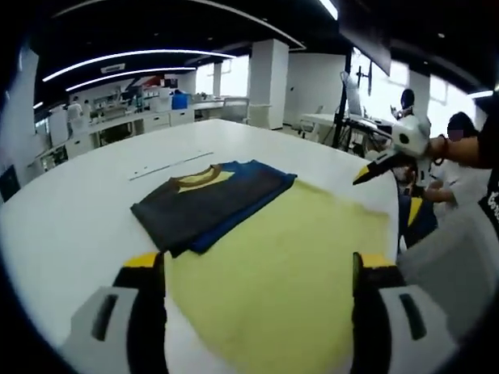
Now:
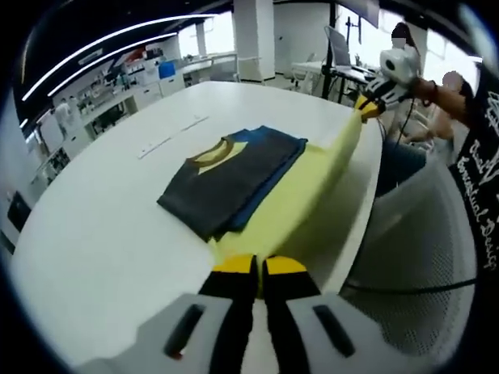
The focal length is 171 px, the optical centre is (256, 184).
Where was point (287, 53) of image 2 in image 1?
[296, 105]
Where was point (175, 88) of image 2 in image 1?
[184, 121]
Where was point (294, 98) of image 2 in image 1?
[305, 145]
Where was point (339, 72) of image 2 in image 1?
[352, 120]
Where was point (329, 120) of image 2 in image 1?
[341, 170]
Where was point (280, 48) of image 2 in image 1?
[290, 99]
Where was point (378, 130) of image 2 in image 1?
[390, 181]
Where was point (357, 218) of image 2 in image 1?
hidden
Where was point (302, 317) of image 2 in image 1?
on the gripper
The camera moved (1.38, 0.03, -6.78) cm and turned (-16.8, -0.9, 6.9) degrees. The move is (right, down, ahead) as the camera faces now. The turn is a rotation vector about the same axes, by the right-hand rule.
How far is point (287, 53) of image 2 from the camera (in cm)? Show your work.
In image 1: (296, 105)
Lens distortion: too large to triangulate
Depth by eye ≈ 372.0 cm
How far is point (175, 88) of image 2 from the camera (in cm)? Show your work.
In image 1: (184, 121)
Lens distortion: too large to triangulate
Depth by eye ≈ 201.6 cm
